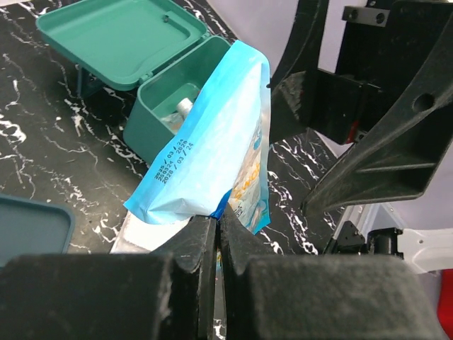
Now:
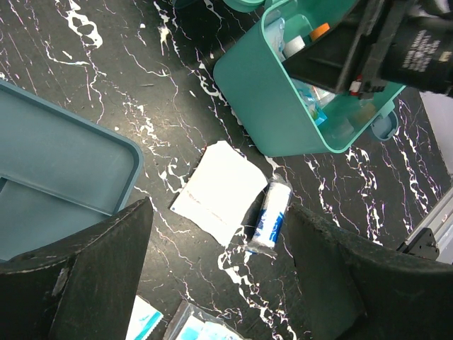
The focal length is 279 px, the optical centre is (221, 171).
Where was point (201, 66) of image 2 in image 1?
[113, 137]
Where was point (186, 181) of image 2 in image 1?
[119, 230]
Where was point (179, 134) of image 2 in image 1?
[105, 193]
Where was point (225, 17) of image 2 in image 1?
[126, 98]
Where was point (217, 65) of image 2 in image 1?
[124, 133]
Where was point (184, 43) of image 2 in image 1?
[96, 124]
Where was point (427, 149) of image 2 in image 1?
[325, 158]
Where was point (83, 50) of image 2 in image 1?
[9, 146]
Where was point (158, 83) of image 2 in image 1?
[79, 157]
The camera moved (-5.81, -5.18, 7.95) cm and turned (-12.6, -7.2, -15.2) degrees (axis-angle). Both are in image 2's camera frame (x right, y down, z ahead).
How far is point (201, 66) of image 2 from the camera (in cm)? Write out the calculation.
Same point in image 1: (113, 137)
Lens distortion: small
Without the rotation = (113, 137) rotated by (12.6, 7.2, 15.2) degrees = (167, 51)
Parallax in x = 167 - 201 = -34 px
Pixels from centre = 167 - 221 = -54 px
Depth = (focal length * move right - pixels from centre * move ahead) / parallax = (279 * (-5.81) - (-54) * 7.95) / (-34) = (-1620.99 - (-429.3)) / (-34) = -1191.69 / (-34) = 35.0 cm
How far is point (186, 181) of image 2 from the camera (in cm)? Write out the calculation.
Same point in image 1: (119, 230)
Lens distortion: small
Without the rotation = (119, 230) rotated by (12.6, 7.2, 15.2) degrees = (155, 145)
Parallax in y = 145 - 181 = -36 px
Pixels from centre = 145 - 171 = -26 px
Depth = (focal length * move down - pixels from centre * move ahead) / parallax = (279 * (-5.18) - (-26) * 7.95) / (-36) = (-1445.22 - (-206.7)) / (-36) = -1238.52 / (-36) = 34.4 cm
